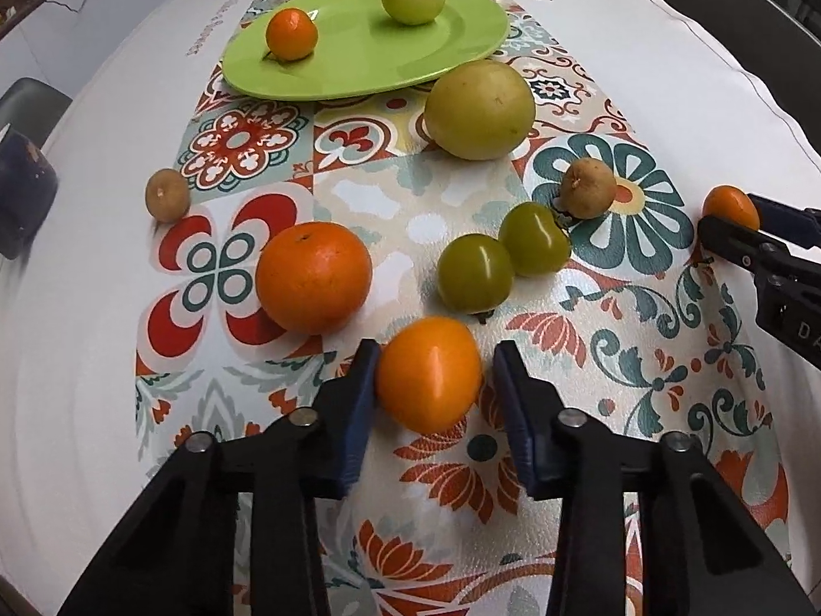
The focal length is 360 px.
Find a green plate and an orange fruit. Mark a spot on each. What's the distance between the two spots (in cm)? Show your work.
Green plate: pixel (364, 52), depth ~ 22.6 cm
Orange fruit: pixel (315, 268), depth ~ 11.0 cm
Gap across the image ~ 15.1 cm
Depth gap = 22.6 - 11.0 = 11.6 cm
Total distance = sqrt(gap across the image**2 + depth gap**2) = sqrt(15.1**2 + 11.6**2) = 19.0 cm
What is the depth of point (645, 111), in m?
0.208
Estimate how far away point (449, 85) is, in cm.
14.5
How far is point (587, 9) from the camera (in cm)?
30.4
